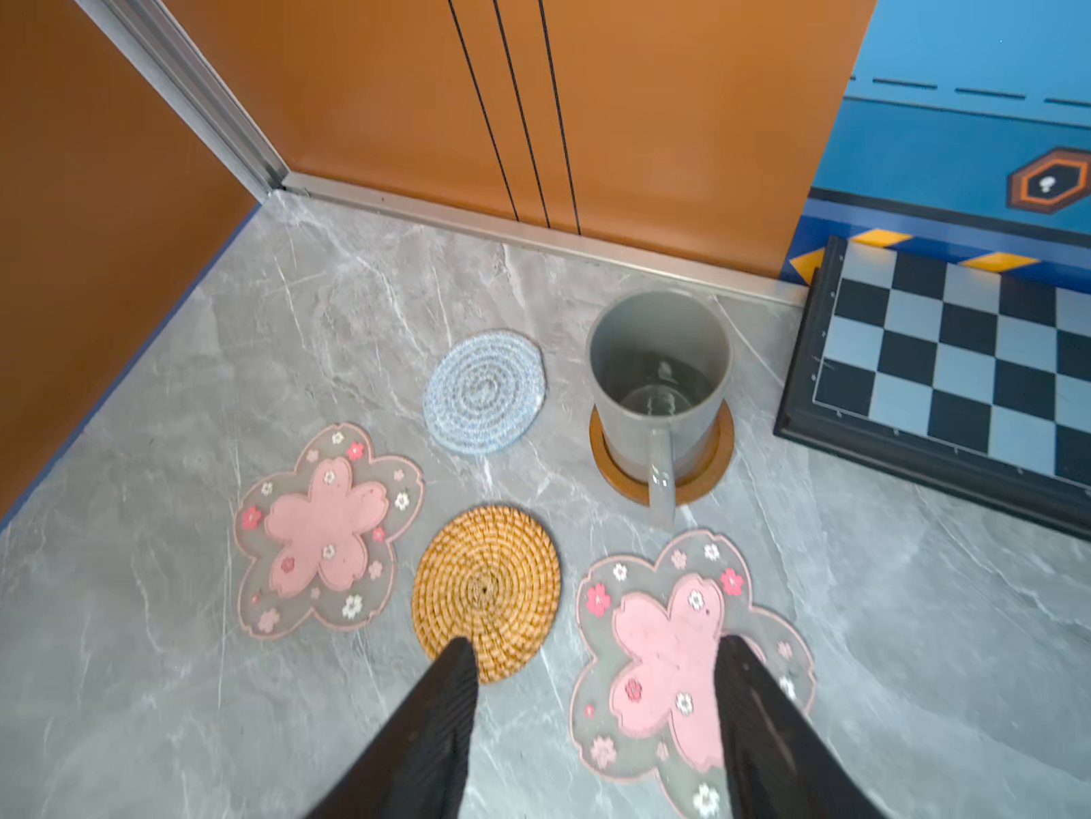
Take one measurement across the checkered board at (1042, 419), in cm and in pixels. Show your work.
True size: about 15.7 cm
Opposite edges: (1019, 514), (1074, 292)
Size in the image = sqrt((1074 - 1019)^2 + (514 - 292)^2) = 229 px
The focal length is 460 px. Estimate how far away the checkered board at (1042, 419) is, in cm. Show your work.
Distance = focal length * true size / size in the image = 460 * 15.7 / 229 = 31.5 cm
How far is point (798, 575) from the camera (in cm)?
30.9
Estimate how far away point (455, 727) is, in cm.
8.3
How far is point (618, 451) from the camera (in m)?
0.299
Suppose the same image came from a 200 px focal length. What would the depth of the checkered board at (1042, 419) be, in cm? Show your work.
Distance = focal length * true size / size in the image = 200 * 15.7 / 229 = 13.7 cm
